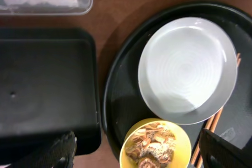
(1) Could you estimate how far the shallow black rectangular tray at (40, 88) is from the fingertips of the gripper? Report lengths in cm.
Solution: 21.2cm
